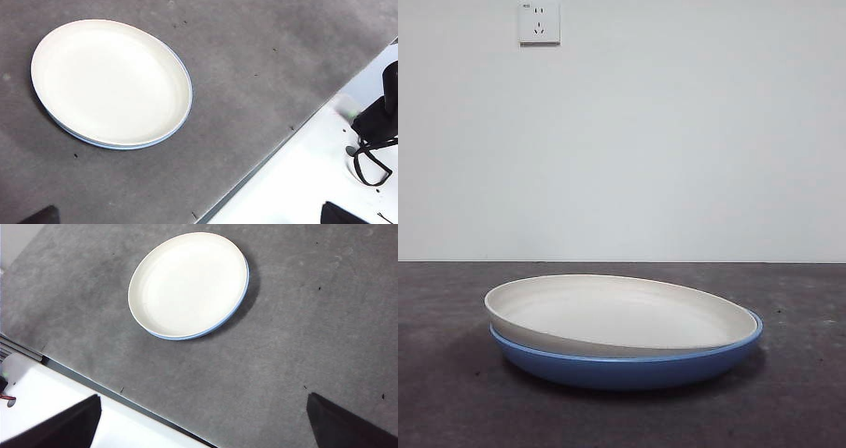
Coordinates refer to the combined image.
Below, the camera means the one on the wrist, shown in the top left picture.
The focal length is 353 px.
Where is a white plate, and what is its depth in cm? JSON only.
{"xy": [124, 145], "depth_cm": 43.4}
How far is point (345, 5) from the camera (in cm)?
77.6
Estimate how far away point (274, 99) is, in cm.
56.9
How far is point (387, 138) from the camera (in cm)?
53.5
